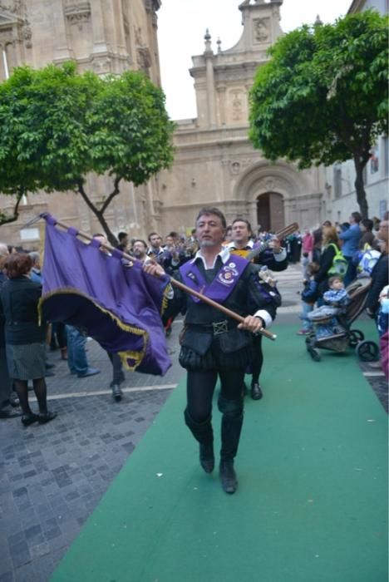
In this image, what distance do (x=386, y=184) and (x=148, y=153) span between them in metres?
8.86

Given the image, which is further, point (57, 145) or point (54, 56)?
point (54, 56)

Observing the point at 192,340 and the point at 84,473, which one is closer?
the point at 192,340

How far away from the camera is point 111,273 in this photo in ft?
11.6

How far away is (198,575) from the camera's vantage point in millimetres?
2564

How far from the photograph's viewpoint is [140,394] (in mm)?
5594

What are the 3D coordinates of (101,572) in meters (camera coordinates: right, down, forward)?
(-0.59, 1.78, 2.65)

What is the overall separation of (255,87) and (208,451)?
33.7 feet

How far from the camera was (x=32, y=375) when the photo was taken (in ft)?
15.6

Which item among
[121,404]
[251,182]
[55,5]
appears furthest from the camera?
[251,182]

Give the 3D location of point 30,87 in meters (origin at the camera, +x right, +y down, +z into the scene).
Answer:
(-4.16, -5.15, 10.64)

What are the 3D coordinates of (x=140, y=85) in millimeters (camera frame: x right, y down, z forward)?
(-1571, -5935, 12117)

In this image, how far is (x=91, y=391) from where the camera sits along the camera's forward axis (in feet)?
19.4

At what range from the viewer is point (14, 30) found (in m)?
20.6

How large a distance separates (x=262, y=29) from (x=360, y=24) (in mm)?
22967

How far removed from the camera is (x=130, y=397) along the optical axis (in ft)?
18.2

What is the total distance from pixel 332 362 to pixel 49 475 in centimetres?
418

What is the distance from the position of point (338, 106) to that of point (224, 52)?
2252 centimetres

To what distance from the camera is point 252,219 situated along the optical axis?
94.5 feet

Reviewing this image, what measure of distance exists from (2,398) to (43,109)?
26.0ft

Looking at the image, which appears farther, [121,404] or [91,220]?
[91,220]

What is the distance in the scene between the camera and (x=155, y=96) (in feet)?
41.5

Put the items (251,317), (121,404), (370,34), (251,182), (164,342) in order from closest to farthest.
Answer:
(251,317)
(164,342)
(121,404)
(370,34)
(251,182)
